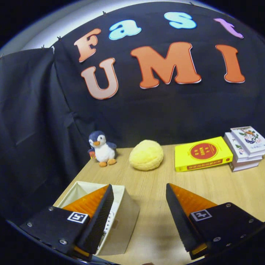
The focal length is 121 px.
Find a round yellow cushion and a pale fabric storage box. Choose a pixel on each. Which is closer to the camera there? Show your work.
Round yellow cushion: at (146, 155), depth ≈ 51.5 cm
Pale fabric storage box: at (123, 217), depth ≈ 22.9 cm
Comparison: 22.9 < 51.5
Closer: pale fabric storage box
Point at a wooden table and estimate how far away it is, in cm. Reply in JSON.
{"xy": [230, 191], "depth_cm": 30.7}
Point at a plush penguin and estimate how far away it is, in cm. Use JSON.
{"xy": [101, 148], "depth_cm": 64.5}
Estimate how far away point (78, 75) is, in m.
0.743
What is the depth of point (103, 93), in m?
0.767
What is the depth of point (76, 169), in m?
0.969
